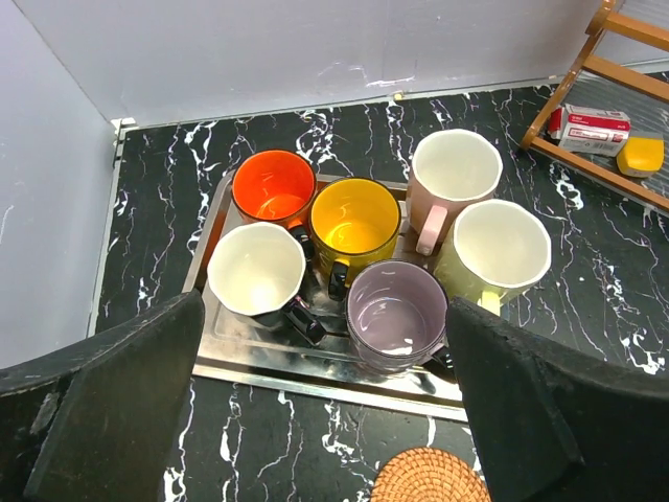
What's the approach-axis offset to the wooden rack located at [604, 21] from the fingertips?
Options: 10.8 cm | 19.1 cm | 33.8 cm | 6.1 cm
33.8 cm
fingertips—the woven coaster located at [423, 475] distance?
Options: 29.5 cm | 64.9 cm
29.5 cm
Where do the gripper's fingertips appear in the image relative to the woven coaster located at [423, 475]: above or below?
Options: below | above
above
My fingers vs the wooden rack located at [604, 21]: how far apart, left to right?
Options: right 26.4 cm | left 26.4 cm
right 26.4 cm
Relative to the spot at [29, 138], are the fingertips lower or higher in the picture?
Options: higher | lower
lower
